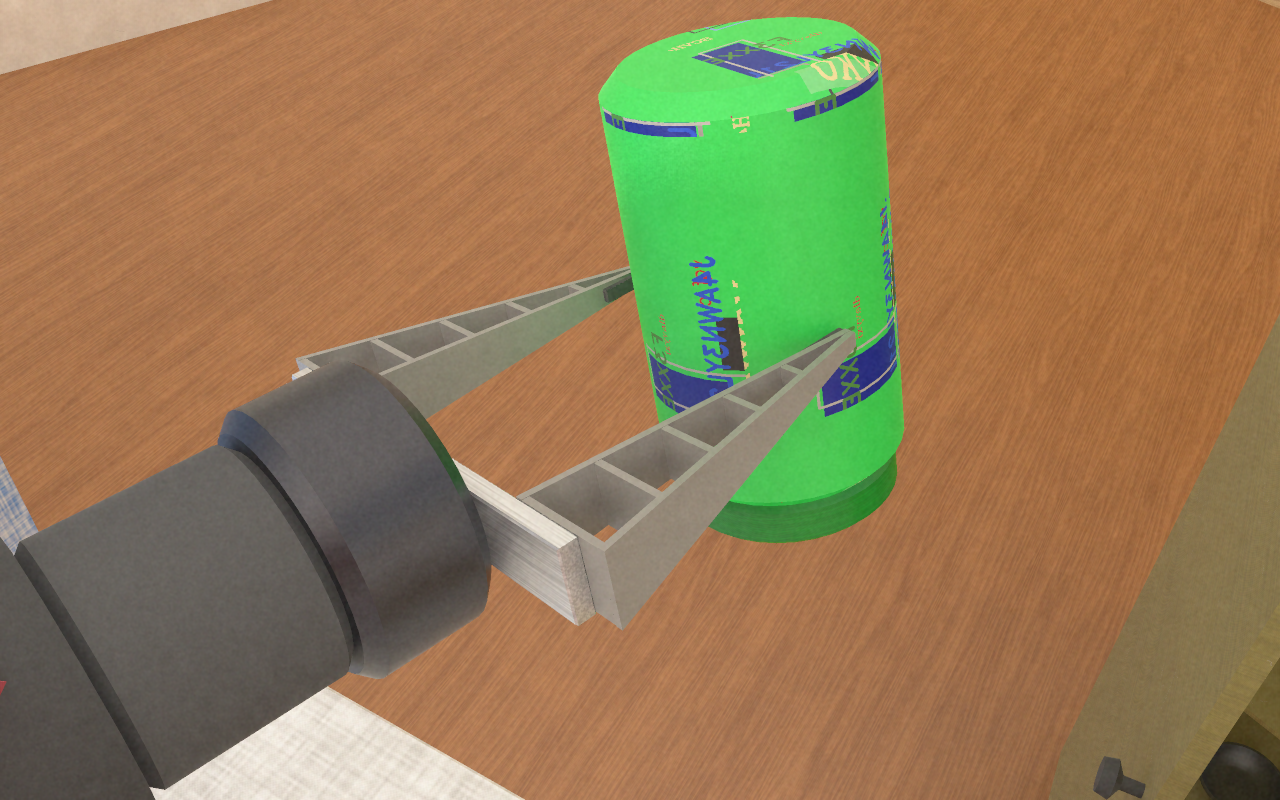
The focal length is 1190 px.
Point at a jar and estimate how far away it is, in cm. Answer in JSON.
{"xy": [766, 248], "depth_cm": 32.1}
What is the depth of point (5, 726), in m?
0.225
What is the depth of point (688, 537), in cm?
27.8
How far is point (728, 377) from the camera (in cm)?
34.5
